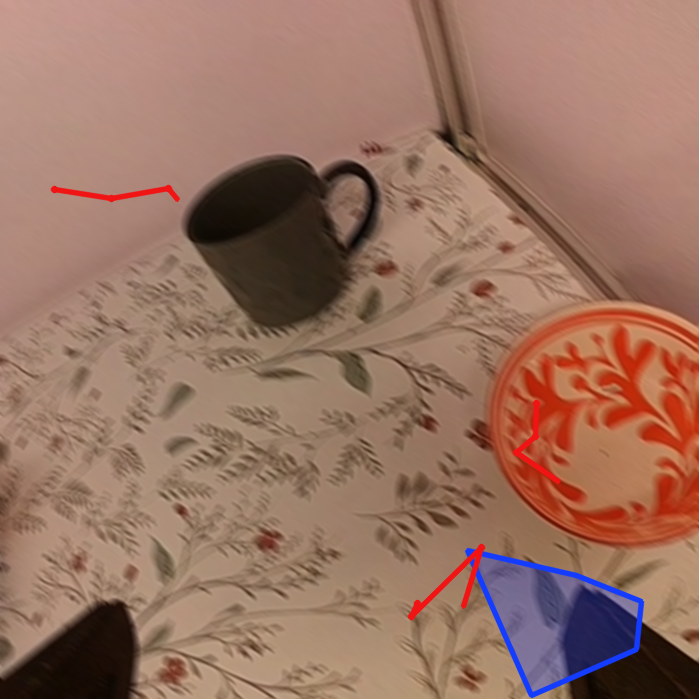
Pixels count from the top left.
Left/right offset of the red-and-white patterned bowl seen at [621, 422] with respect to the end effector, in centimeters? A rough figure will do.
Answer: right by 13
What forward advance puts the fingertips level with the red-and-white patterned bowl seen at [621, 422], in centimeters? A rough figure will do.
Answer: 13
